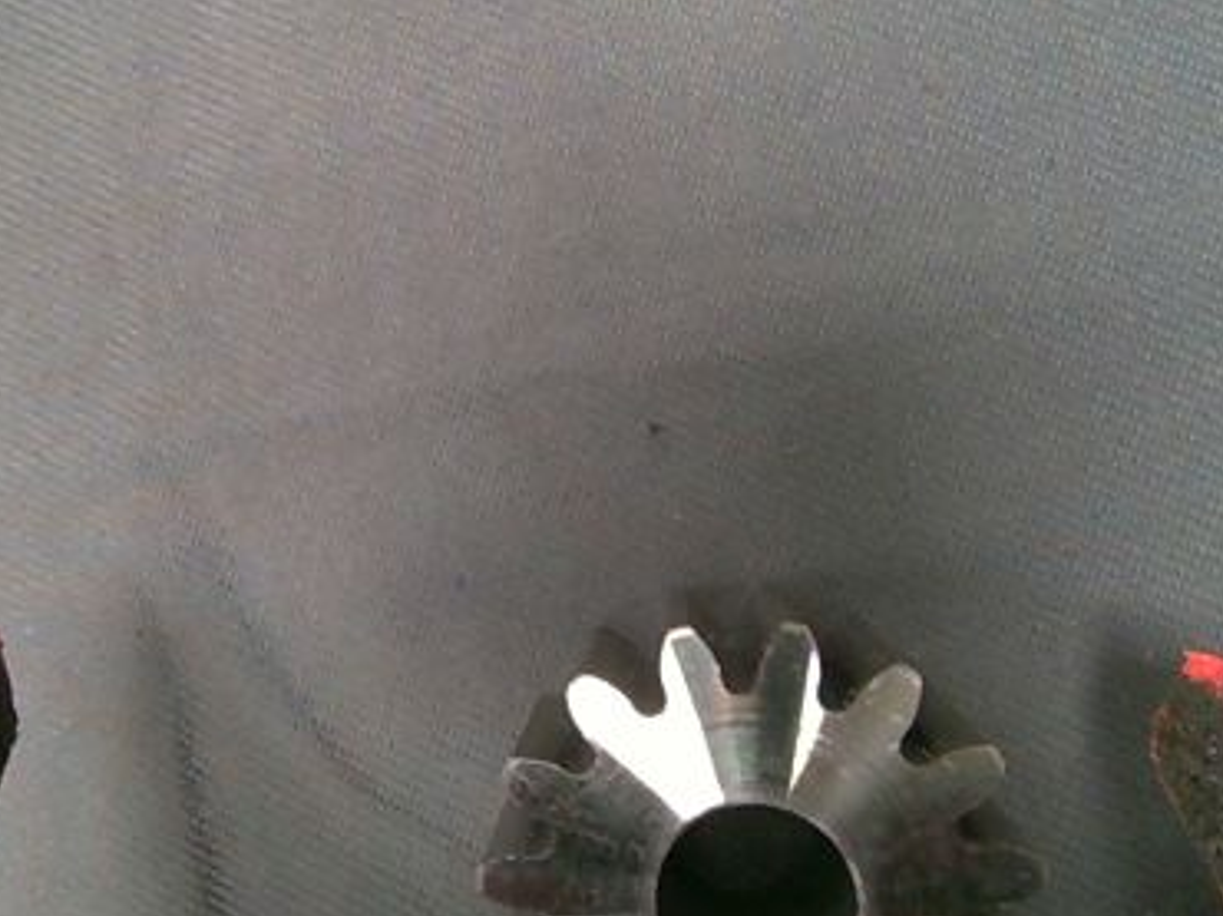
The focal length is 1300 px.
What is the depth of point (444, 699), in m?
0.128
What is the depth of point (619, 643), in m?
0.125
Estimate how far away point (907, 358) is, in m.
0.122
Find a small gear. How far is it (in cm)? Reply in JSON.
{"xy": [755, 891], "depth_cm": 10.4}
